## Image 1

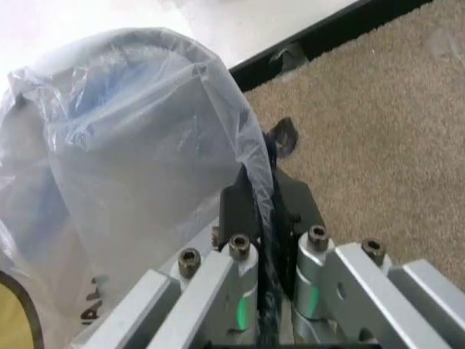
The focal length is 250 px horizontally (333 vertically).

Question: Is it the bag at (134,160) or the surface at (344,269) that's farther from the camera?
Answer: The more distant is the bag at (134,160).

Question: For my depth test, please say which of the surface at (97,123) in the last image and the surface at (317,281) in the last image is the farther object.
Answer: The surface at (97,123) in the last image is more distant.

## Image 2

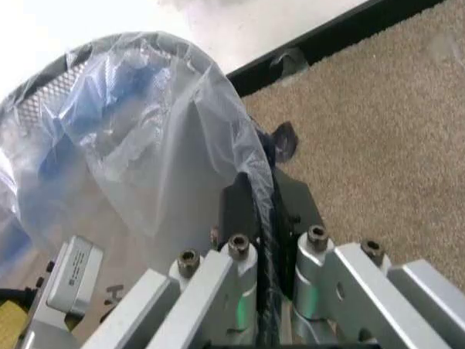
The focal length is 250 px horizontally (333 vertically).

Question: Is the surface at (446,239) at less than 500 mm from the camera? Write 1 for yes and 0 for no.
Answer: 1

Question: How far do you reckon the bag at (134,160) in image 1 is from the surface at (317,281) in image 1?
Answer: 118 mm

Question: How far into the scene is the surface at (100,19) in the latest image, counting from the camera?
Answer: Roughly 408 mm from the viewpoint.

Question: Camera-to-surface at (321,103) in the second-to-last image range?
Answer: About 433 mm.

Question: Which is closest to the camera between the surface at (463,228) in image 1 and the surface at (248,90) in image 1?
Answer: The surface at (463,228) in image 1 is the nearer one.

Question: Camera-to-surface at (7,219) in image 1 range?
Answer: Roughly 163 mm from the viewpoint.

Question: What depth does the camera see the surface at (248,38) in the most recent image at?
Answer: That's 442 mm.

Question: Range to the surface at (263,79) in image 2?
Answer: Approximately 485 mm.

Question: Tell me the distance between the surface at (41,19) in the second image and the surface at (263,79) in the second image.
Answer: About 388 mm, straight-line.

